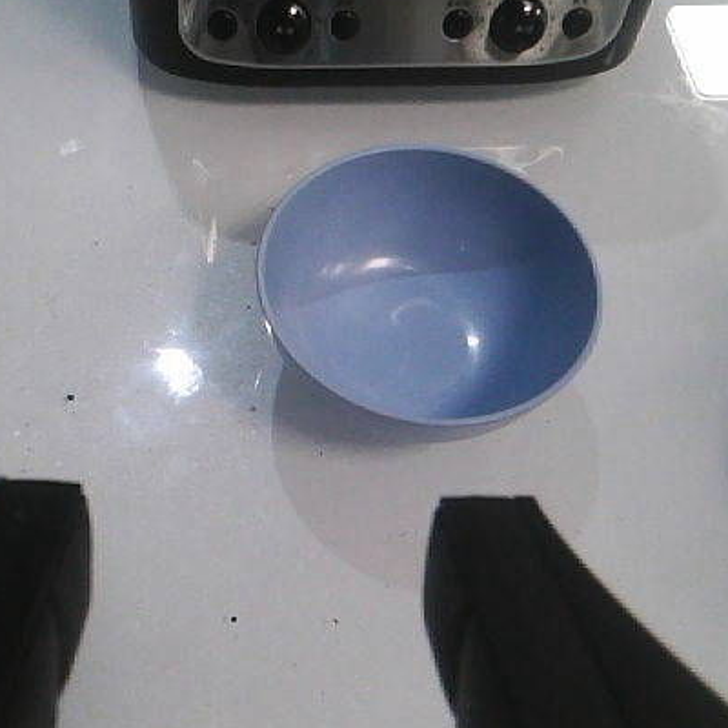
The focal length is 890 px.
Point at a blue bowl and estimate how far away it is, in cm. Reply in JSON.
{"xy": [432, 288], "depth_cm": 40.6}
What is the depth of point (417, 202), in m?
0.398
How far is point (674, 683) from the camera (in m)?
0.082
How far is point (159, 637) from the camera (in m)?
0.330
